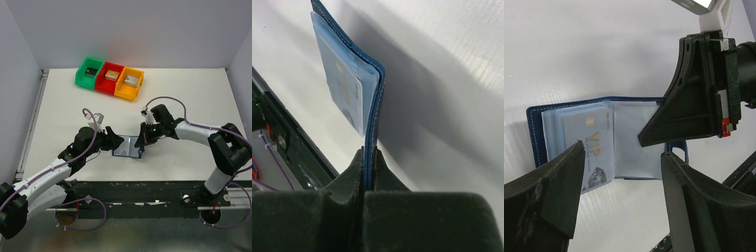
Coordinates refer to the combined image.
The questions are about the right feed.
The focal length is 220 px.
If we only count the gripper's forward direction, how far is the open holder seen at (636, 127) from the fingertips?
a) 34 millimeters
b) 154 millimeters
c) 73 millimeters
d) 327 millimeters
c
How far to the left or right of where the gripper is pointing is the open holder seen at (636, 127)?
11 millimeters to the right
